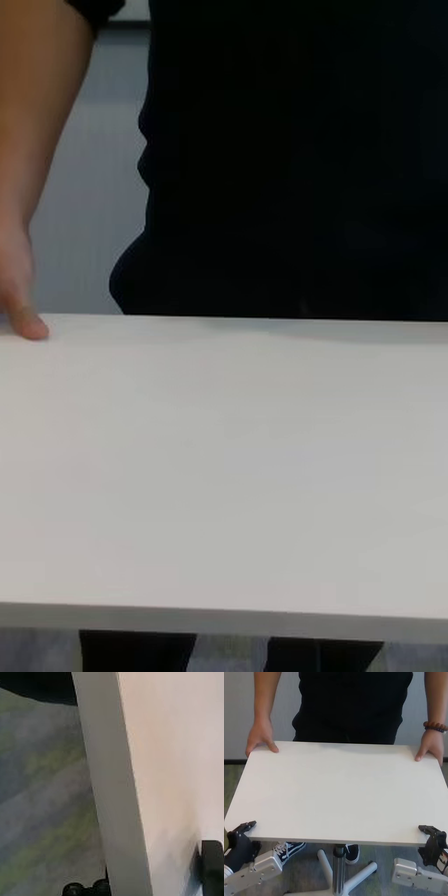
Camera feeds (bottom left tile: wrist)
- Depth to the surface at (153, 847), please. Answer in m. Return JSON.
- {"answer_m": 0.141}
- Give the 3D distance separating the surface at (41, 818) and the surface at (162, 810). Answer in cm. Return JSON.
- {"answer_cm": 120.1}
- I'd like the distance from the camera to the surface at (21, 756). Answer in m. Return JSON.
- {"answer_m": 1.252}
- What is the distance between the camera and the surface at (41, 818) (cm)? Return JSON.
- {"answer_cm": 132.6}
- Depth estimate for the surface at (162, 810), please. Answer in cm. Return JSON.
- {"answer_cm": 14.9}
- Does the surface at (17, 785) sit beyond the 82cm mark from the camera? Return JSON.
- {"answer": true}
